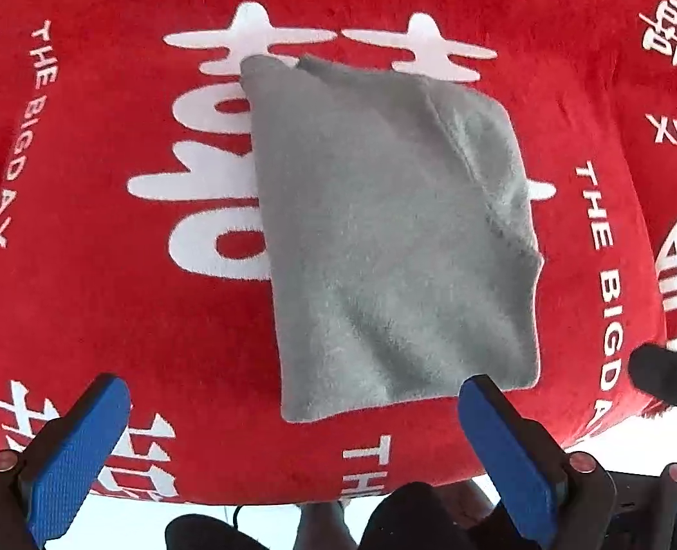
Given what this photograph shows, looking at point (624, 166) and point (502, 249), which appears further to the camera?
point (624, 166)

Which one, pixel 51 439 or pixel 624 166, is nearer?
pixel 51 439

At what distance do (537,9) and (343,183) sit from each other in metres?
0.39

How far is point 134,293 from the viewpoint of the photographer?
29.5 centimetres

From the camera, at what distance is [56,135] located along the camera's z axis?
32.4 cm

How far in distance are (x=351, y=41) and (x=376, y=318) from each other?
1.025 feet

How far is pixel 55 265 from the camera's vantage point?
0.29 m

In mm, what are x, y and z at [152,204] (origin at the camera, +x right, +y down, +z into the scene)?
(-159, -61, 312)

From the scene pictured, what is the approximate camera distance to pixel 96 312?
288 millimetres

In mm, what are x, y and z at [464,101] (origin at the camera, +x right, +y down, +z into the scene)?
(113, -149, 311)

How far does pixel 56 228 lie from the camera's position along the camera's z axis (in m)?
0.30

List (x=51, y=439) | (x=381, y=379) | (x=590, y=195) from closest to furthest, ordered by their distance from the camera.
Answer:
1. (x=51, y=439)
2. (x=381, y=379)
3. (x=590, y=195)

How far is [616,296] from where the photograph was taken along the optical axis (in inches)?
14.07

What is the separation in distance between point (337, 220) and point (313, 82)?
0.454ft

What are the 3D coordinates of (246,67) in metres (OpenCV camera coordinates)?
(-0.078, -0.185, 0.311)

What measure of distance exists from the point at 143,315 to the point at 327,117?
217mm

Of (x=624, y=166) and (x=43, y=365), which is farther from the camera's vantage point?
(x=624, y=166)

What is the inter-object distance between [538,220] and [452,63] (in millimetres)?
202

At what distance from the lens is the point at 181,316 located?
0.30 m

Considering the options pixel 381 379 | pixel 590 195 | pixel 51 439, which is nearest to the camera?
pixel 51 439

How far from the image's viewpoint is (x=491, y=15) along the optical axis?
394mm

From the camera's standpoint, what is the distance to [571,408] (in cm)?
34.5

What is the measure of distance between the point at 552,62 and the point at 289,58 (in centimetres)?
36.2
